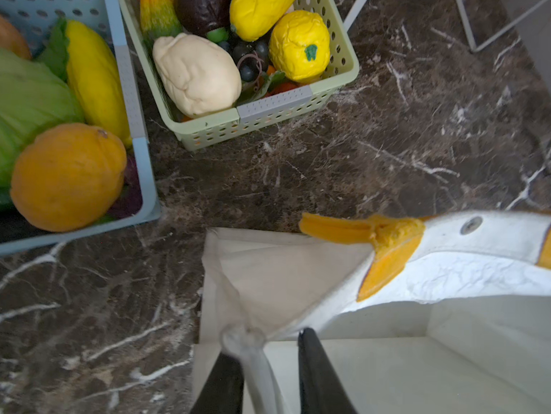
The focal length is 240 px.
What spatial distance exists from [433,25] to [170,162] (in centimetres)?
46.7

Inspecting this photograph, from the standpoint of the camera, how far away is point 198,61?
0.694ft

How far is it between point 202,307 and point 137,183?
0.144 metres

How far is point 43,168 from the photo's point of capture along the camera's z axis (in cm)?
15.5

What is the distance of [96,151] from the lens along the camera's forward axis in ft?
0.554

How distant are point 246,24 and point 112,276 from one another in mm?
284

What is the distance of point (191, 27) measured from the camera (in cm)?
26.2

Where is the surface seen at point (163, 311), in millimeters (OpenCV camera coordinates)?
(-125, 108, 265)

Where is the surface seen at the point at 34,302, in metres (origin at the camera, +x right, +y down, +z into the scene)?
(-0.246, 0.091, 0.241)

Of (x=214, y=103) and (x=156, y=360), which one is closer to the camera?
(x=214, y=103)

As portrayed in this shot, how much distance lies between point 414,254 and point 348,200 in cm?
22.8

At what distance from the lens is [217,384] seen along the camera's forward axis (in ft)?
0.217

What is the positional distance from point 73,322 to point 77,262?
56 millimetres

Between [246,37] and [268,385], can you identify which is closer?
[268,385]

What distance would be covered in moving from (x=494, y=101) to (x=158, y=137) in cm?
53.2

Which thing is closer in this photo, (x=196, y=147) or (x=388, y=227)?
(x=388, y=227)

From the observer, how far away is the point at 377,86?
0.365 meters

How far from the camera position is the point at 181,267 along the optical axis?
27.4 centimetres

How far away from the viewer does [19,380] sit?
0.231 metres

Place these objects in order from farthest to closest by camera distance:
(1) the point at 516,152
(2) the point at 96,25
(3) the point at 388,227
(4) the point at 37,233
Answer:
(1) the point at 516,152
(2) the point at 96,25
(4) the point at 37,233
(3) the point at 388,227

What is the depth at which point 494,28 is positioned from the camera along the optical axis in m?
0.434

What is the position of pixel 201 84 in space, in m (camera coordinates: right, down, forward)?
(-0.067, -0.102, 0.214)

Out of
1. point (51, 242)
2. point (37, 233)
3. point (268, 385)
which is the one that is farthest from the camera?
point (37, 233)
